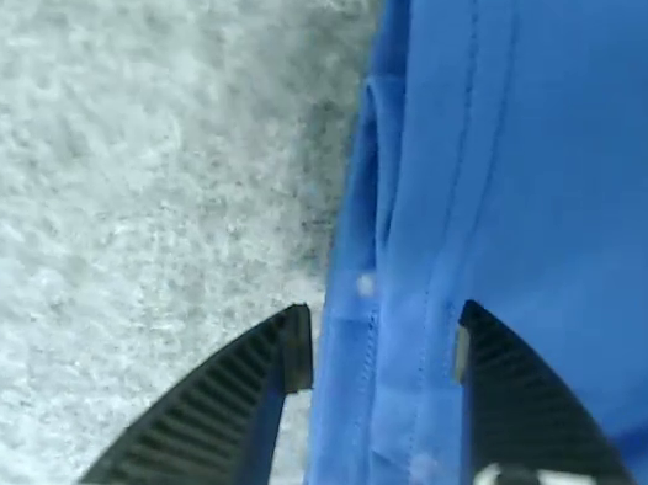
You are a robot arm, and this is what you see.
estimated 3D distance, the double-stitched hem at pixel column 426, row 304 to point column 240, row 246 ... 53 mm
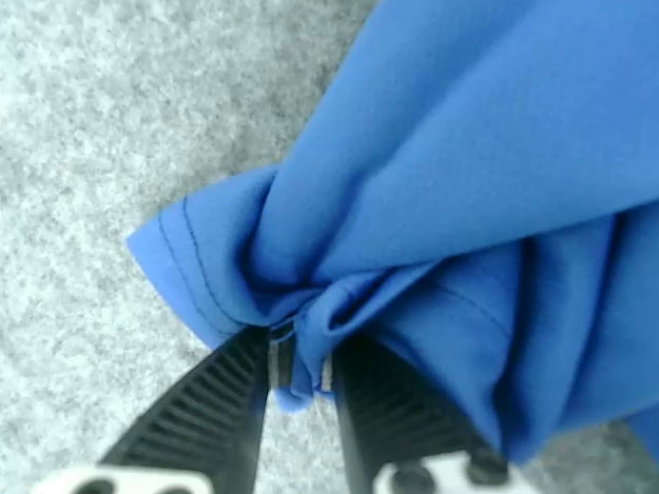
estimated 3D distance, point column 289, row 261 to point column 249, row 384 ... 29 mm
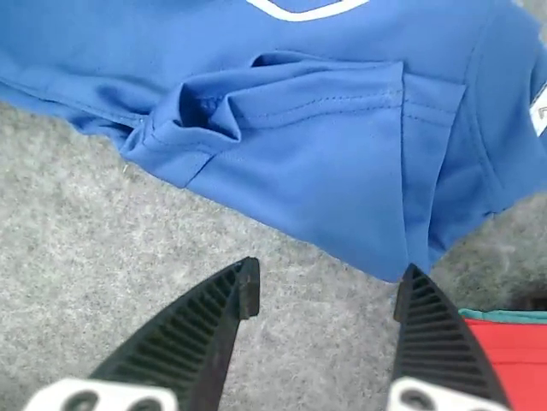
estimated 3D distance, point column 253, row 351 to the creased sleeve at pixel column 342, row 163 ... 111 mm
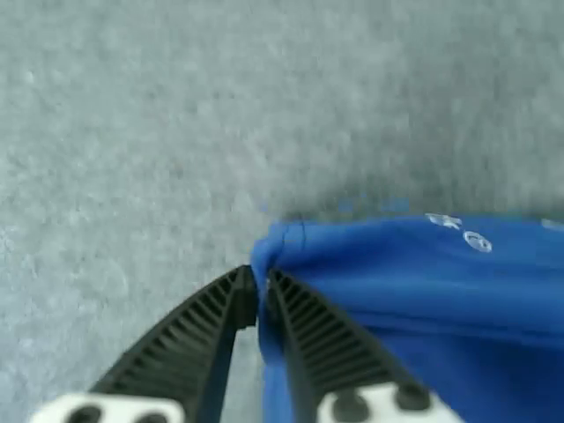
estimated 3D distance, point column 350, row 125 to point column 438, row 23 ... 63 mm
